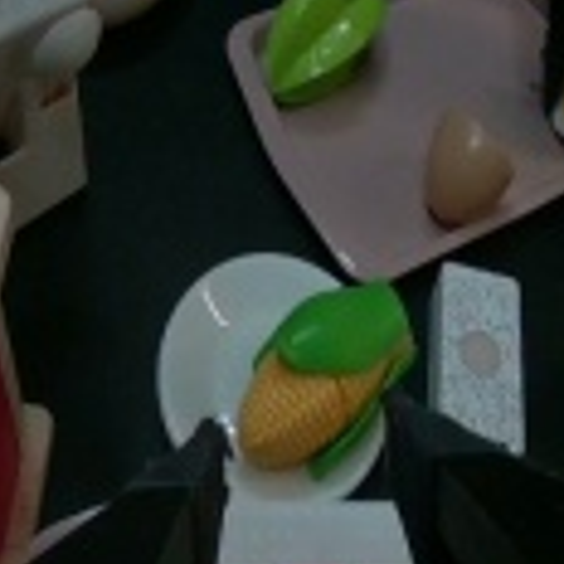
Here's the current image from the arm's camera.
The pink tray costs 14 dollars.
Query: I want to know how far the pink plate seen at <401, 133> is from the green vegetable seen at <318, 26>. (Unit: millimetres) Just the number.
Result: 70
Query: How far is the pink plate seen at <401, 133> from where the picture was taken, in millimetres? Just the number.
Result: 471
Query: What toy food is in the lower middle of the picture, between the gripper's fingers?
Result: Corn
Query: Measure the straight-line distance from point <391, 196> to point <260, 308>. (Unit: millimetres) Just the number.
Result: 105
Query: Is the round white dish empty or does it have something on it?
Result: Something on it
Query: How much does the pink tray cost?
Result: 14 dollars
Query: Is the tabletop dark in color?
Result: Yes
